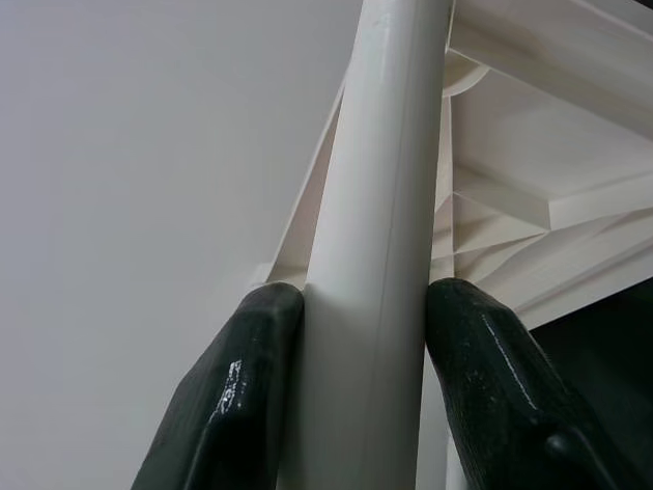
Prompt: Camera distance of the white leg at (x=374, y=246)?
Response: 3.7 in

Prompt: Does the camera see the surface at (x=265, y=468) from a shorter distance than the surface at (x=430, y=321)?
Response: yes

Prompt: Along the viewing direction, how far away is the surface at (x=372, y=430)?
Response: 3.1 in

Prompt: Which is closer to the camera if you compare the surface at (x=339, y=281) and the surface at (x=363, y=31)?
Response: the surface at (x=339, y=281)

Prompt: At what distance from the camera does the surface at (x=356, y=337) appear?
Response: 3.4 in

